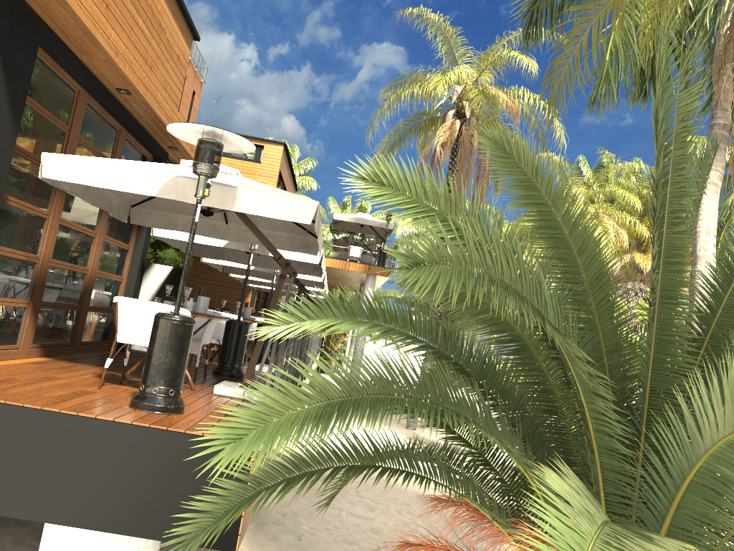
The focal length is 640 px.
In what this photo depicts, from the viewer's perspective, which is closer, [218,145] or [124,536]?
[124,536]

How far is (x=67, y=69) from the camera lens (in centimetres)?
614

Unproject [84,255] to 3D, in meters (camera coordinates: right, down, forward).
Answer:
(-3.33, -0.09, 7.50)

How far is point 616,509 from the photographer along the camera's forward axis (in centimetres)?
355

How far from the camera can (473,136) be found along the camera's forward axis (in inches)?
817

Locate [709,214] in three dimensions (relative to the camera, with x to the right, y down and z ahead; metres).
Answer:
(5.61, -0.81, 10.42)

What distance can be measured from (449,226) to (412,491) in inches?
340

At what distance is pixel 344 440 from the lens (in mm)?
15026

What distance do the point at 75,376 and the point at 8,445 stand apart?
173 cm

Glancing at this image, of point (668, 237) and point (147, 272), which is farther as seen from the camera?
point (147, 272)

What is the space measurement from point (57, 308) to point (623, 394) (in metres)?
5.82

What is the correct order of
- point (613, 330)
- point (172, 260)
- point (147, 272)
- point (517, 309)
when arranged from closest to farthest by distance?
point (517, 309)
point (613, 330)
point (147, 272)
point (172, 260)

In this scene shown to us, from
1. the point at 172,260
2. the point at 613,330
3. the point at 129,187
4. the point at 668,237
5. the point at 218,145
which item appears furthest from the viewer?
the point at 172,260

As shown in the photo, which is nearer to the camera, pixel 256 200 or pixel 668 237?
pixel 668 237

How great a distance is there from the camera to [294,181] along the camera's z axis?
1129 inches

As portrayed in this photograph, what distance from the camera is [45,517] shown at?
4078 millimetres

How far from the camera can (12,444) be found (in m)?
4.11

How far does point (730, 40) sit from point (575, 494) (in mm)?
5948

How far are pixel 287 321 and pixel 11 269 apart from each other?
10.2ft

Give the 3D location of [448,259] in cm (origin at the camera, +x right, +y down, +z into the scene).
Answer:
(33, -2, 260)

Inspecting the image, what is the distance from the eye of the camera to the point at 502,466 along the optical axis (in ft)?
14.3

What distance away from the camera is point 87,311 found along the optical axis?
7.86m

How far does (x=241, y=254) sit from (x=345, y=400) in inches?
330
